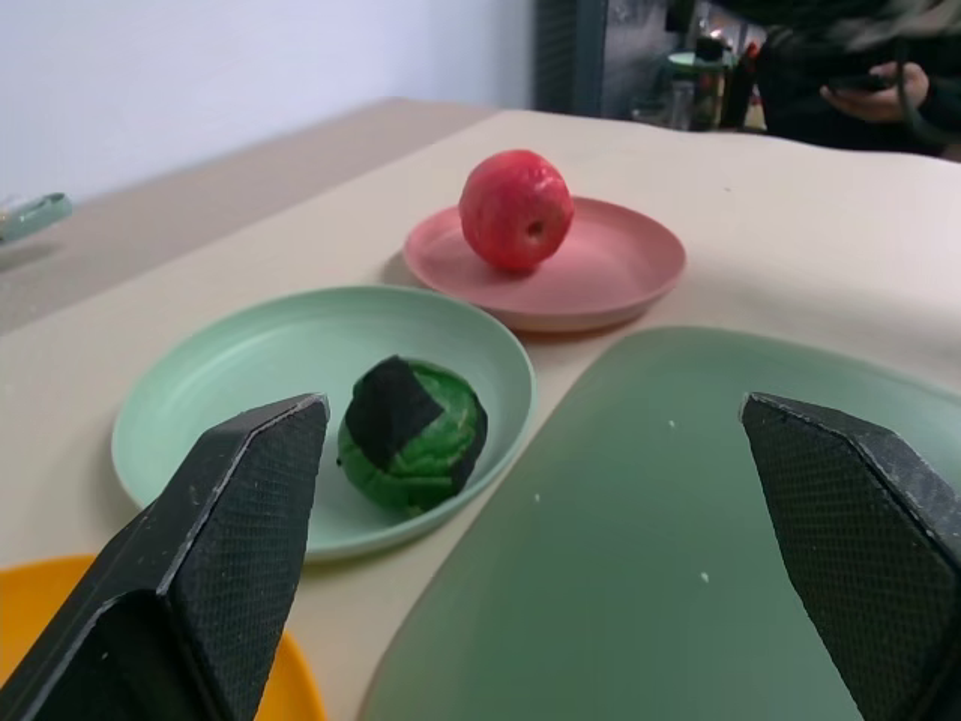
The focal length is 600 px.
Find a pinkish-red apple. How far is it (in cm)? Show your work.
Location: (517, 209)
Edges: (473, 168), (556, 251)
Size in the image = sqrt((556 - 473)^2 + (251 - 168)^2) = 117 px
True size ≈ 7.8 cm
Depth = focal length * true size / size in the image = 600 * 7.8 / 117 = 40.0 cm
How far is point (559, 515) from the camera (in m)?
0.243
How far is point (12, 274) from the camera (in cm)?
44.1
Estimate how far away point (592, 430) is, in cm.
28.4
